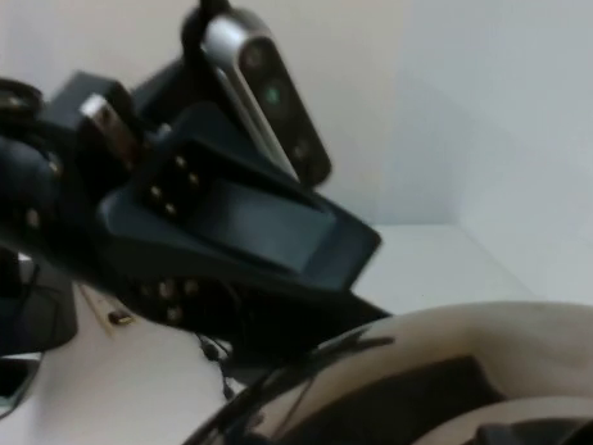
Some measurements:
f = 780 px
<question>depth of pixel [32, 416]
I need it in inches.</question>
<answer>28.8</answer>
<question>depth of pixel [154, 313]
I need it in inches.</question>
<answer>9.8</answer>
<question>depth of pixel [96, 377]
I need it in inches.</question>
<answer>31.3</answer>
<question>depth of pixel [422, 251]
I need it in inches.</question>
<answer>45.5</answer>
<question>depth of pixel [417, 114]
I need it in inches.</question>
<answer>49.2</answer>
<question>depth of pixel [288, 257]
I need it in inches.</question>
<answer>7.6</answer>
